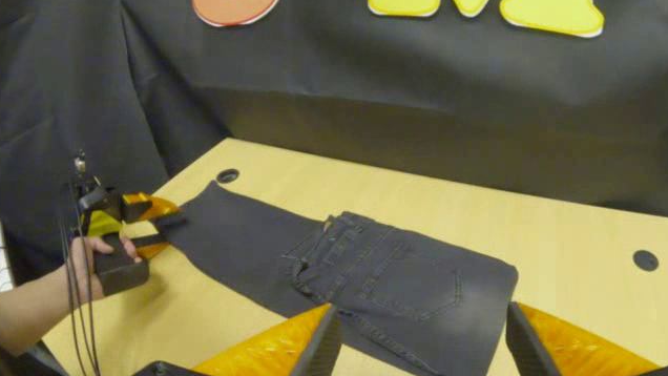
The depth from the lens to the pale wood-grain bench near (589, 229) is 0.47 m.
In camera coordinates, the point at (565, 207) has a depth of 0.53 m.
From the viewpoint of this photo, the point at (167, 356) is 0.39 m away.
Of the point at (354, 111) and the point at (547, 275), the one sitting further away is the point at (354, 111).
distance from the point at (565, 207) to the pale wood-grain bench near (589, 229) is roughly 0.07 m
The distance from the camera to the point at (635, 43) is 0.29 m.
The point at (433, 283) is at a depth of 0.42 m.
